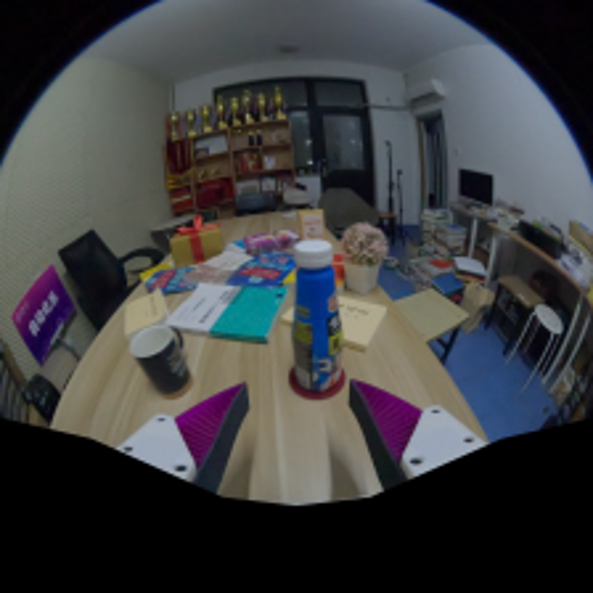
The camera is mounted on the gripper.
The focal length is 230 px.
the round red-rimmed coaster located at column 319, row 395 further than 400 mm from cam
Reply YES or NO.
NO
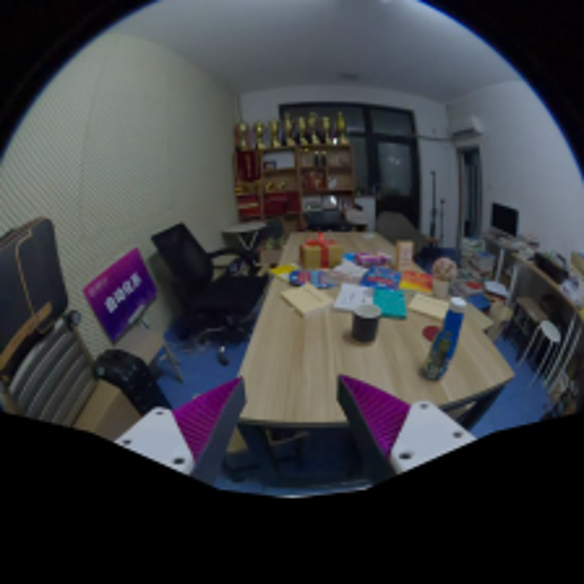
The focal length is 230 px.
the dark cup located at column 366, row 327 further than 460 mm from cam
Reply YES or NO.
YES
